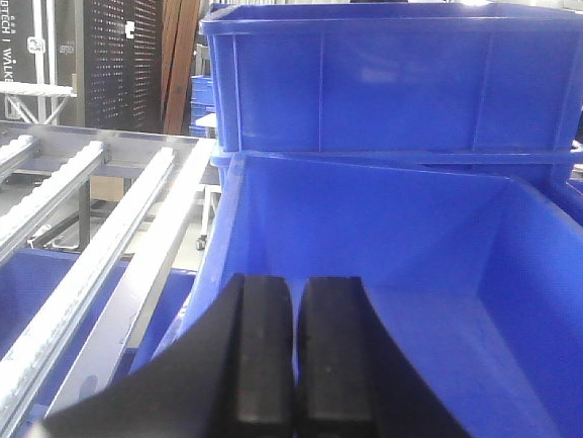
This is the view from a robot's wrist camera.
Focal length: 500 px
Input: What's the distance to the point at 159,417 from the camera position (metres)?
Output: 0.067m
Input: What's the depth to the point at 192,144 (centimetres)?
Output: 106.6cm
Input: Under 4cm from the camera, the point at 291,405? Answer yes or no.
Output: no
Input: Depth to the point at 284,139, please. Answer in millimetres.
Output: 619mm
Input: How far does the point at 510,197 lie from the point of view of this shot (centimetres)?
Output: 60.0cm
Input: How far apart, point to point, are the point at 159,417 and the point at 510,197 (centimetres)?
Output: 60.4cm
